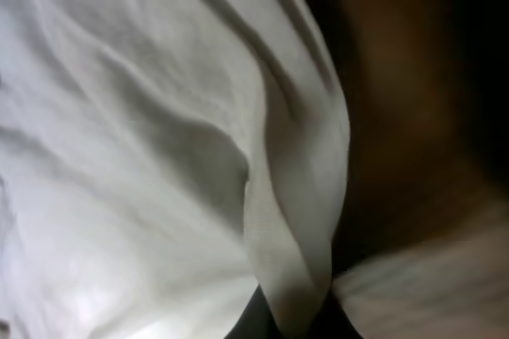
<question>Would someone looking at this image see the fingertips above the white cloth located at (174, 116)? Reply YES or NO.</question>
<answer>NO.</answer>
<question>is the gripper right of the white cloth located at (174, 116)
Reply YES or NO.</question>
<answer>YES.</answer>
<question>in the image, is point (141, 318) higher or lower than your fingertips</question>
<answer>Lower.</answer>
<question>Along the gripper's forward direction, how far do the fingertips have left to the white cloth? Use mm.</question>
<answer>Around 21 mm.</answer>
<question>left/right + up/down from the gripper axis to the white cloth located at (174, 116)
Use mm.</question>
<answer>39 mm left / 46 mm up.</answer>
